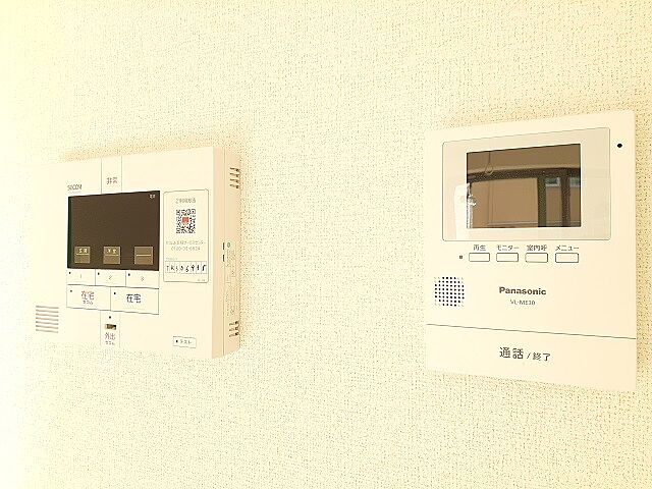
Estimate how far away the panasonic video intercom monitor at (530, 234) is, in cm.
34.8
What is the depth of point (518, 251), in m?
0.336
